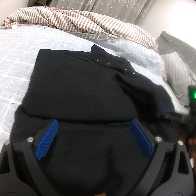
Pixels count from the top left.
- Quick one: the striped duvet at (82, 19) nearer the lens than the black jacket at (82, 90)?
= Nope
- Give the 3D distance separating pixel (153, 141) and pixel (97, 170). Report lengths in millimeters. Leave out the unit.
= 98
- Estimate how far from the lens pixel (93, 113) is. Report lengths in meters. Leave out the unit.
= 0.170
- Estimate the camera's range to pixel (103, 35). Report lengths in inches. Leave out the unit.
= 19.8
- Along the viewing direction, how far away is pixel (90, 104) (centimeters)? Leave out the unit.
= 18.2
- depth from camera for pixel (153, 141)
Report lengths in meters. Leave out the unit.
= 0.068
